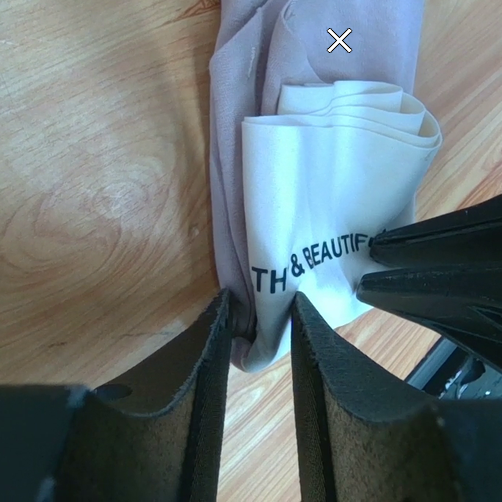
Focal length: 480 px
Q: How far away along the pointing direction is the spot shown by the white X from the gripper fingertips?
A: 6.7cm
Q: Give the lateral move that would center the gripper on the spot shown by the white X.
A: 2.5cm right
